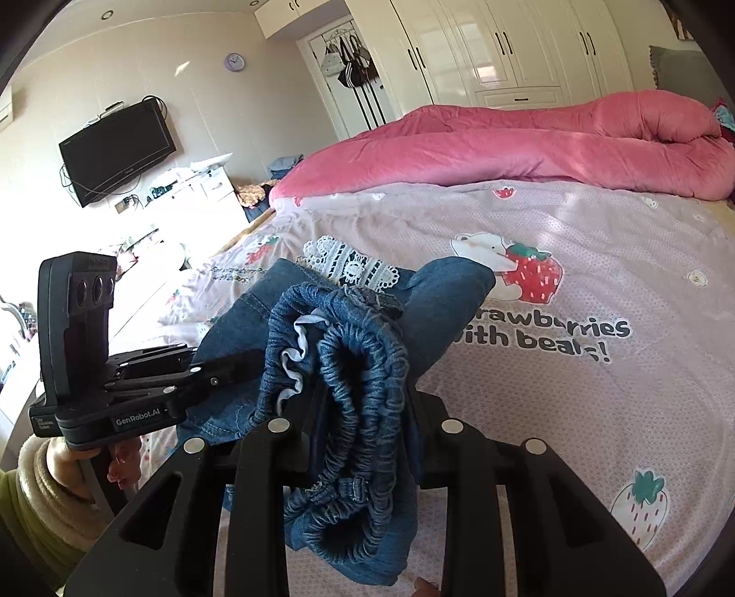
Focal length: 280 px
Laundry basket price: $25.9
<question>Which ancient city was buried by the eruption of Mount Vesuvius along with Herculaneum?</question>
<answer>Pompeii</answer>
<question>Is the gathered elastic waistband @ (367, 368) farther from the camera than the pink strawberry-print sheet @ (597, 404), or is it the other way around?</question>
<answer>the pink strawberry-print sheet</answer>
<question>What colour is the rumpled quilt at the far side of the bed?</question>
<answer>The quilt is pink.</answer>
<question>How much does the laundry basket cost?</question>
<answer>$25.9</answer>
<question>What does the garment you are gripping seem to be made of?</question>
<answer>Blue denim</answer>
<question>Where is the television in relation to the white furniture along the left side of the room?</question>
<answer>The television is on the wall above the white furniture.</answer>
